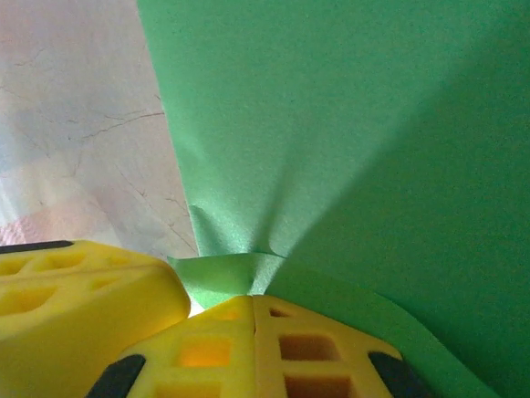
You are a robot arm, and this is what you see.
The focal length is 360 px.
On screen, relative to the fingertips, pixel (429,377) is lower.
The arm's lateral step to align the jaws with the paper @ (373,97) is 1.7 cm right.
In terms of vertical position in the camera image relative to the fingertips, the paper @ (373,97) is further up.
